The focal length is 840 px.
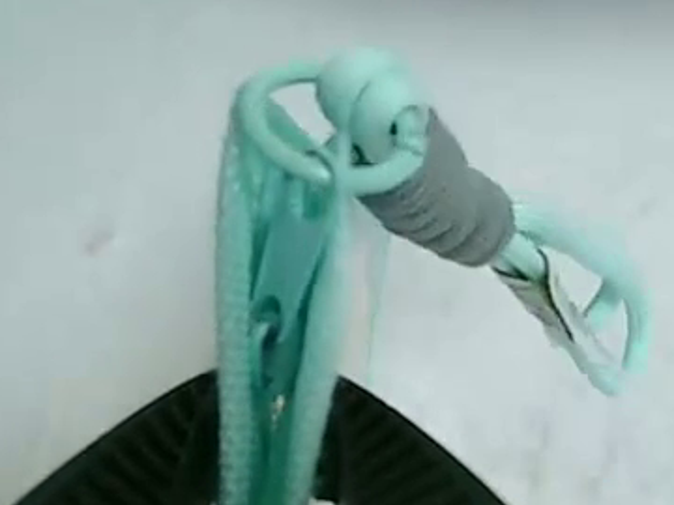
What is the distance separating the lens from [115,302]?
415 mm

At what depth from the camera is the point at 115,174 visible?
1.509 ft

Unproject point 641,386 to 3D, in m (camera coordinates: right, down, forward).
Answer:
(0.117, 0.052, 0.331)

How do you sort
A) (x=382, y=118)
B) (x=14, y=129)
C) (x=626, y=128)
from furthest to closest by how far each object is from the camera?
(x=14, y=129)
(x=626, y=128)
(x=382, y=118)

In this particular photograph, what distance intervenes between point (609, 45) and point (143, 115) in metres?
0.252

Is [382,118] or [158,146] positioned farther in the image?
[158,146]

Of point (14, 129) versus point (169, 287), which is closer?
point (169, 287)

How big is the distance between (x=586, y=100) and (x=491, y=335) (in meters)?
0.131

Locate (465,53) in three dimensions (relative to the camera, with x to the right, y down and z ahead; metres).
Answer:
(0.067, -0.104, 0.443)

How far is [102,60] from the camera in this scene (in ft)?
1.673

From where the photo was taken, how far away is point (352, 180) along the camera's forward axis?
0.122m

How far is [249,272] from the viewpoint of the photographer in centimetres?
13.0

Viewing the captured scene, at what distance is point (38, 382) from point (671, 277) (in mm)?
289

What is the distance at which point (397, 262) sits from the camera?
387 mm

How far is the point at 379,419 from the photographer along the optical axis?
0.422 feet

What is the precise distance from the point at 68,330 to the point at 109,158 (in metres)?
0.106

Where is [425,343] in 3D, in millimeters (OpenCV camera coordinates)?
(38, 39, 363)

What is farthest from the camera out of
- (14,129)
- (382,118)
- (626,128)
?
(14,129)

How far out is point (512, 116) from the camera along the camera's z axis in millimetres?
415

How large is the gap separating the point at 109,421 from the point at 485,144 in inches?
8.63

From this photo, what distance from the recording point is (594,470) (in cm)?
31.9

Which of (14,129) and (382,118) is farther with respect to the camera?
(14,129)

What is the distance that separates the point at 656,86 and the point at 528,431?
0.180 m
